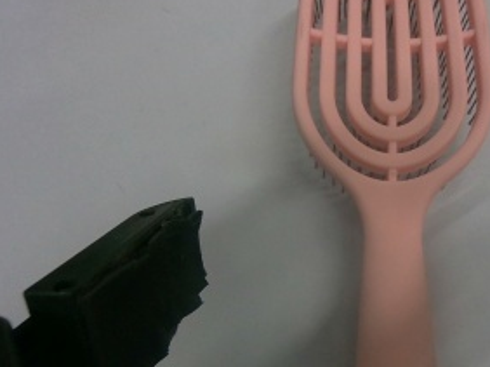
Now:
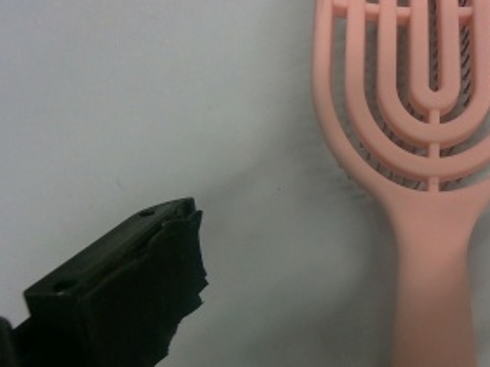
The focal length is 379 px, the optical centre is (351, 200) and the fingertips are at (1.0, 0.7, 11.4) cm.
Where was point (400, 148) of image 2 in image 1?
[365, 146]
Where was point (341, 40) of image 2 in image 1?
[316, 63]
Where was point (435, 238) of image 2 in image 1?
[394, 220]
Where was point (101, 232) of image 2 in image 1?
[102, 232]
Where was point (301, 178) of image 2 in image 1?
[284, 181]
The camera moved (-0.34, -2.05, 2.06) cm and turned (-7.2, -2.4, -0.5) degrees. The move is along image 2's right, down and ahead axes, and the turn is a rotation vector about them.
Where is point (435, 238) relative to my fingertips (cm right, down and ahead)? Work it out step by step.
In image 1: (394, 220)
Lens distortion: small
Without the rotation = (394, 220) rotated by (7.2, 2.4, 0.5) degrees = (410, 173)
Shift in y = 173 - 238 = -65 px
Pixels from centre = 173 - 200 = -27 px
Depth = (focal length · move down - pixels from centre · move ahead) / shift = (379 · (-2.05) - (-27) · 2.06) / (-65) = (-776.95 - (-55.62)) / (-65) = -721.33 / (-65) = 11.1 cm
Right of the camera = (x - centre x) · depth / focal length = (435 - 351) · 11.1 / 379 = 2.5 cm
Down from the camera = (y - centre y) · depth / focal length = (238 - 200) · 11.1 / 379 = 1.1 cm
Offset = (right, down, depth) - fingertips = (2.5, 1.1, 11.1) - (1.0, 0.7, 11.4) = (1.5, 0.4, -0.3) cm
Between the fingers? yes
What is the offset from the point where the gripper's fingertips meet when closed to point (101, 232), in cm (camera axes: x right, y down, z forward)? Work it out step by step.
In image 1: (102, 232)
Lens distortion: small
Without the rotation = (102, 232) rotated by (7.2, 2.4, 0.5) degrees = (125, 182)
Shift in y = 182 - 232 = -50 px
Pixels from centre = 182 - 200 = -18 px
Depth = (focal length · move down - pixels from centre · move ahead) / shift = (379 · (-2.05) - (-18) · 2.06) / (-50) = (-776.95 - (-37.08)) / (-50) = -739.87 / (-50) = 14.8 cm
Right of the camera = (x - centre x) · depth / focal length = (101 - 351) · 14.8 / 379 = -9.8 cm
Down from the camera = (y - centre y) · depth / focal length = (232 - 200) · 14.8 / 379 = 1.2 cm
Offset = (right, down, depth) - fingertips = (-9.8, 1.2, 14.8) - (1.0, 0.7, 11.4) = (-10.8, 0.5, 3.4) cm
Between the fingers? no
